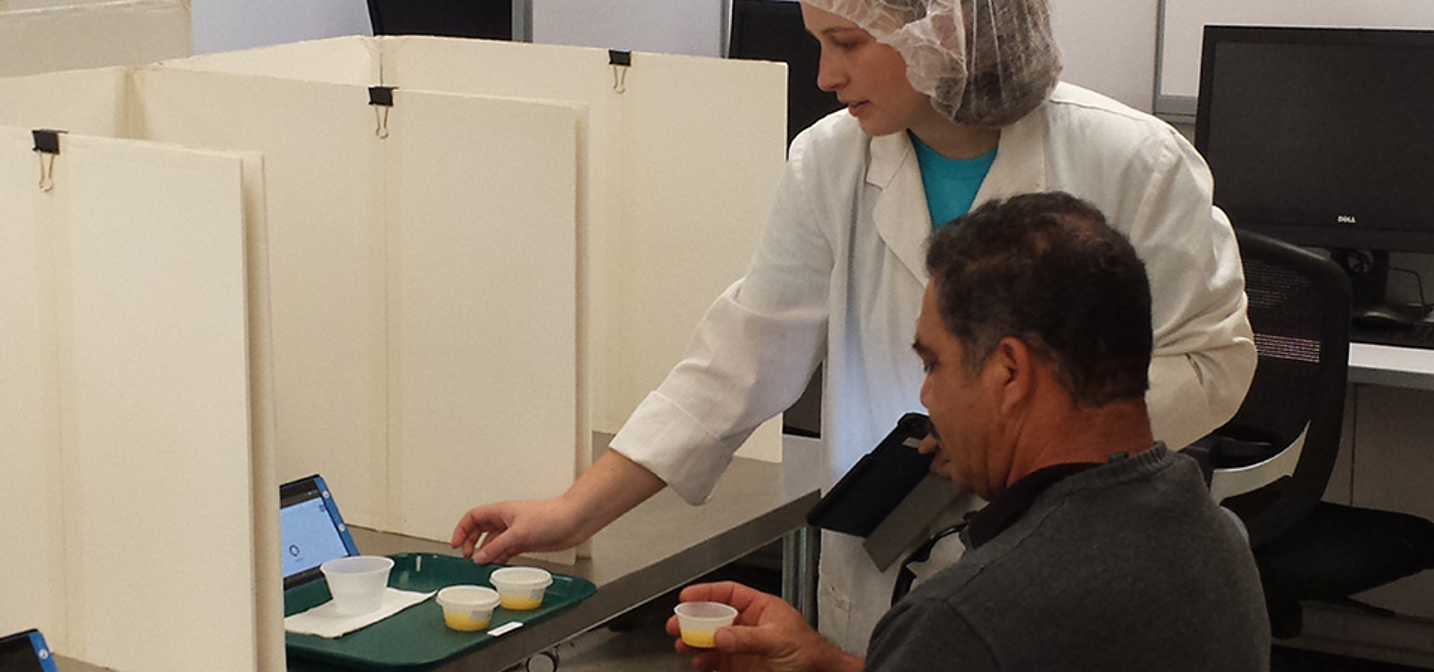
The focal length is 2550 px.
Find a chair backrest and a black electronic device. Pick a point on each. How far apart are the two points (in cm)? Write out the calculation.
Chair backrest: at (1291, 377), depth ≈ 349.5 cm
Black electronic device: at (876, 481), depth ≈ 254.3 cm
Gap in the image plane ≈ 63.6 cm
Depth gap = 349.5 − 254.3 = 95.2 cm
Distance = √(gap in the image plane² + depth gap²) = √(63.6² + 95.2²) = 114.5 cm
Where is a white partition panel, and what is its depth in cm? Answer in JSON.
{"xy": [631, 181], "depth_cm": 323.3}
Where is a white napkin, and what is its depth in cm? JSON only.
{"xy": [350, 623], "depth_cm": 252.7}
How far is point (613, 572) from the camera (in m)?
2.717
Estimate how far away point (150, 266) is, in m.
2.343
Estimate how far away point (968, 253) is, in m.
2.076
